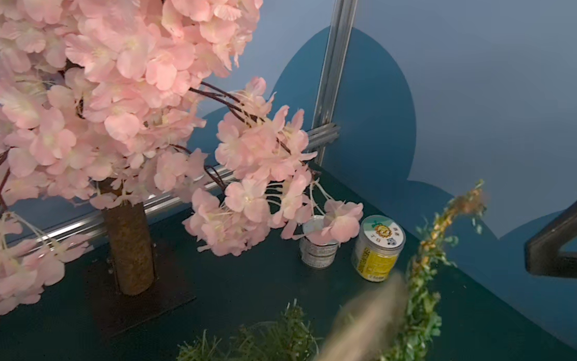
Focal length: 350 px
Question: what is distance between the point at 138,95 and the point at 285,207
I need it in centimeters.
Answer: About 14.1 centimeters.

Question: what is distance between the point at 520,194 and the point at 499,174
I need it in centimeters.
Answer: About 4.6 centimeters.

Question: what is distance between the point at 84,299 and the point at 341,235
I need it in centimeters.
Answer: About 44.1 centimeters.

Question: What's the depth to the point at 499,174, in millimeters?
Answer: About 629 millimeters.

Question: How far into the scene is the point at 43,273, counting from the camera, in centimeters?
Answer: About 25.0 centimeters.

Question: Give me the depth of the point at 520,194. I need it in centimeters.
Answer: About 61.7 centimeters.

